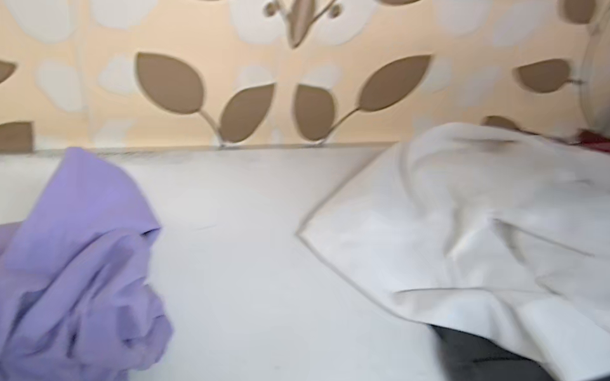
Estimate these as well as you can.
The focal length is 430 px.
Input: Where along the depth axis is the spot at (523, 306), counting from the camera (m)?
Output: 0.432 meters
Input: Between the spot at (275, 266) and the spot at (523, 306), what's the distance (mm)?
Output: 214 millimeters
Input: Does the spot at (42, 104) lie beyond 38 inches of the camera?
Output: no
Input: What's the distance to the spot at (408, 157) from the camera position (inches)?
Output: 21.4 inches
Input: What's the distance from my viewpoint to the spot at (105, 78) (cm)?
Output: 49.2 centimeters
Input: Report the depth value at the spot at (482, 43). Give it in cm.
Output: 68.7 centimeters
